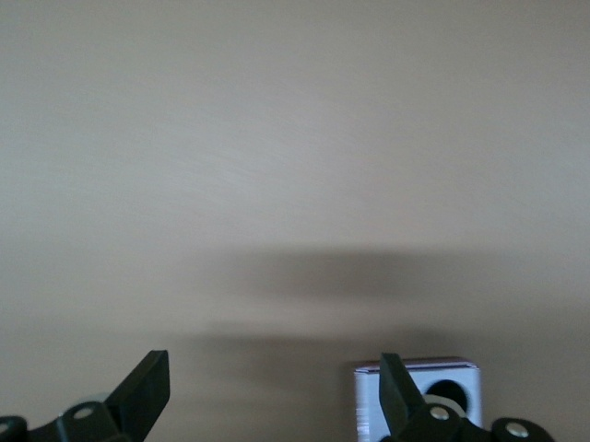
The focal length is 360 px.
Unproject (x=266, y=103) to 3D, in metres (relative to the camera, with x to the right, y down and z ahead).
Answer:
(-0.020, -0.079, 0.231)

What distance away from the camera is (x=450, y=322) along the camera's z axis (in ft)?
0.768

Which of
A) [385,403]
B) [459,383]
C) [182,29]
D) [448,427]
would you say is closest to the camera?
[448,427]

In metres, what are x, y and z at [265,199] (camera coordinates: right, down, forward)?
(-0.021, -0.017, 0.233)

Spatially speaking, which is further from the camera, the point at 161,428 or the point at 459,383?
the point at 161,428

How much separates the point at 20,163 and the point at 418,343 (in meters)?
0.289

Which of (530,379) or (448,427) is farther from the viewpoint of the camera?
(530,379)

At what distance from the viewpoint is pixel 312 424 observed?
0.781ft

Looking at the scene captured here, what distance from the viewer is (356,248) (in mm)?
234

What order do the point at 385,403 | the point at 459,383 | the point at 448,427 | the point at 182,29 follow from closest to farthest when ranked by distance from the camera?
1. the point at 448,427
2. the point at 385,403
3. the point at 459,383
4. the point at 182,29

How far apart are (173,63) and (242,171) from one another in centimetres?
8.4

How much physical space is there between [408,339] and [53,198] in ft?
0.831

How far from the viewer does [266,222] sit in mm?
234

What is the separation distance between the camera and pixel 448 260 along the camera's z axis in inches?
9.16

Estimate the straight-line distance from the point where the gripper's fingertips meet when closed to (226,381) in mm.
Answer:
93

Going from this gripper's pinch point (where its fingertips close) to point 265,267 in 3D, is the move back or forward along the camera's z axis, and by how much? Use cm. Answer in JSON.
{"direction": "forward", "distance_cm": 7.1}

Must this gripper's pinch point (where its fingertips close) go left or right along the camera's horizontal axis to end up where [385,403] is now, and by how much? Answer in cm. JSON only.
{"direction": "right", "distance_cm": 4.4}

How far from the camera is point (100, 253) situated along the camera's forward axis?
0.236 m

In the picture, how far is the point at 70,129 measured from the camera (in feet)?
0.766

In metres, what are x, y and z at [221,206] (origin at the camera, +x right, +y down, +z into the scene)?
(-0.050, -0.012, 0.234)

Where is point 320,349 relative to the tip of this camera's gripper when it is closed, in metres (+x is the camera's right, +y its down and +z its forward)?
(0.025, 0.020, 0.072)

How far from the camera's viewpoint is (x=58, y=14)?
23.1 cm

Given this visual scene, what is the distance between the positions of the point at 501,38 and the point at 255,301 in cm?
23.3

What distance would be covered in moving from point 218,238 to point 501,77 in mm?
211

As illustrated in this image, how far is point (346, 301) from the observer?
0.235 m

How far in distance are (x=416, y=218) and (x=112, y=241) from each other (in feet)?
0.659
